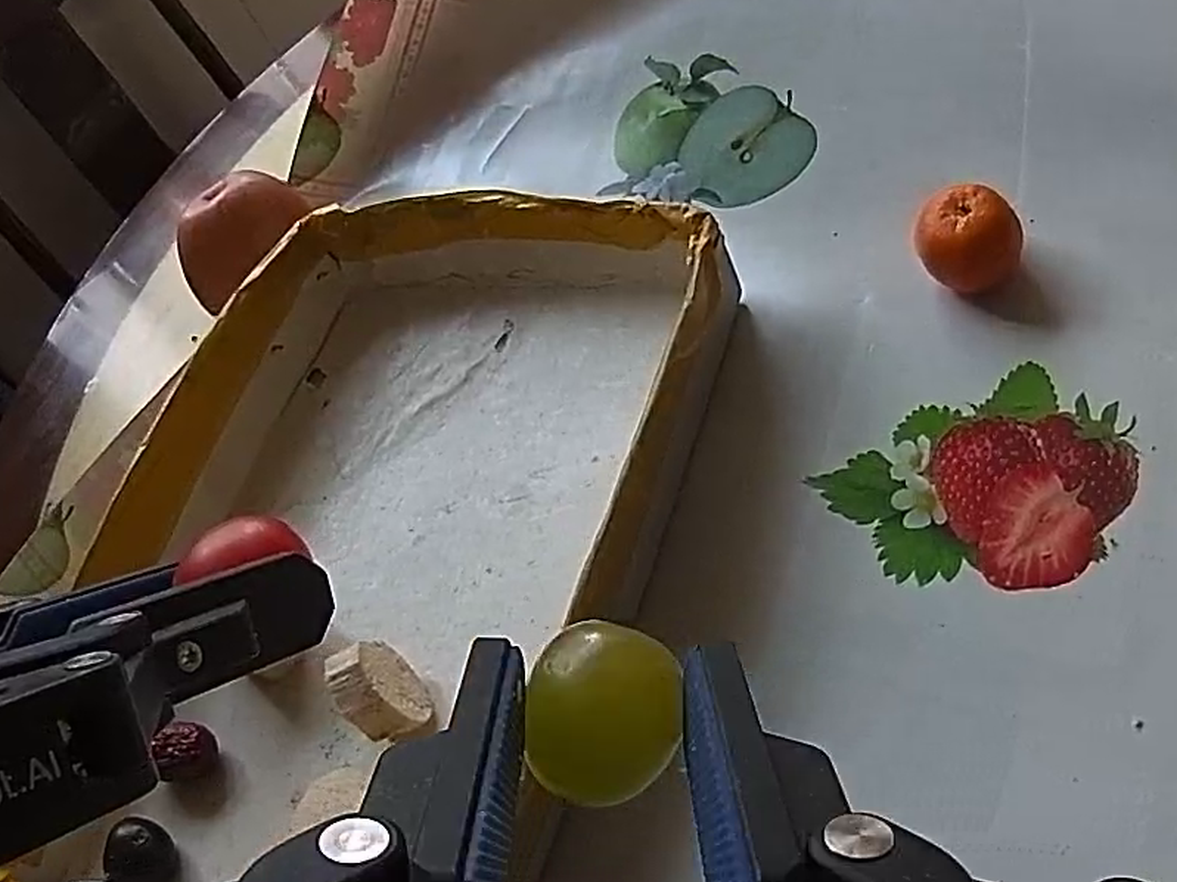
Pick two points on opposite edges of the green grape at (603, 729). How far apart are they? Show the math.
Actual size: about 2.6 cm
Edge pixels: (603, 621), (603, 806)
Apparent size = 806 - 621 = 185 px
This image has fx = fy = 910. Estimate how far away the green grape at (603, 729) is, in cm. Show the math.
Distance = focal length * actual size / apparent size = 910 * 2.6 / 185 = 12.8 cm
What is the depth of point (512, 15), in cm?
44.1
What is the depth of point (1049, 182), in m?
0.284
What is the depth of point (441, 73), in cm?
44.7
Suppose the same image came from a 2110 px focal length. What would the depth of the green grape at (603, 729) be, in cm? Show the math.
Distance = focal length * actual size / apparent size = 2110 * 2.6 / 185 = 29.7 cm
